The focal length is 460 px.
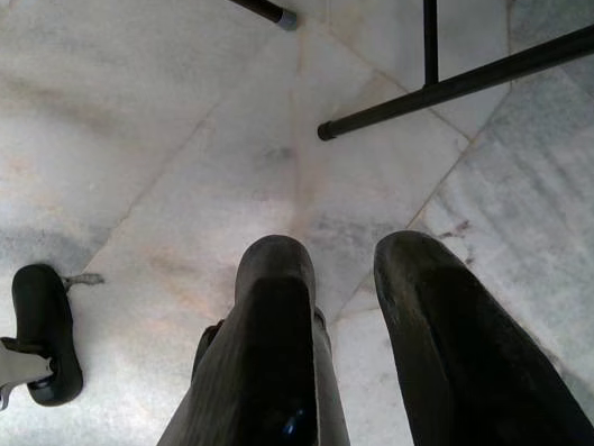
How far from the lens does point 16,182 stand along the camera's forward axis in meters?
0.620

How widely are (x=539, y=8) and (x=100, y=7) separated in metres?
0.632

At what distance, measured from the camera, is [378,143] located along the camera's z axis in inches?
25.56

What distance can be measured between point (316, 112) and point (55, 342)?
0.473 m

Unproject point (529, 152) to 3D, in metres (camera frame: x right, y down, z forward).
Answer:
(0.334, -0.102, 0.660)

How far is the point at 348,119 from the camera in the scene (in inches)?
23.44

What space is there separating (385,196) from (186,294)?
314 millimetres

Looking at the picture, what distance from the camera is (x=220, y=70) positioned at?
0.638m

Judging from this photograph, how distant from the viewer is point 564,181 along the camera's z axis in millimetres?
662

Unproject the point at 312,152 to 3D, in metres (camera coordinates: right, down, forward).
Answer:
(0.022, -0.101, 0.644)

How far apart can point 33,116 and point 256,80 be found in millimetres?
322

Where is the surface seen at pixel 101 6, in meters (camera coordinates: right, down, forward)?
(-0.279, -0.310, 0.629)

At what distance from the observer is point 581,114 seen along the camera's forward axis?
662 mm

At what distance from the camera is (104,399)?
617 mm

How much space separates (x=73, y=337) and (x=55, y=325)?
3.8 centimetres

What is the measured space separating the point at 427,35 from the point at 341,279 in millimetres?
329

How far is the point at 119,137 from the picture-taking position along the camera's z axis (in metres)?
0.628

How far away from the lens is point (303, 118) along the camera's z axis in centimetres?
64.4
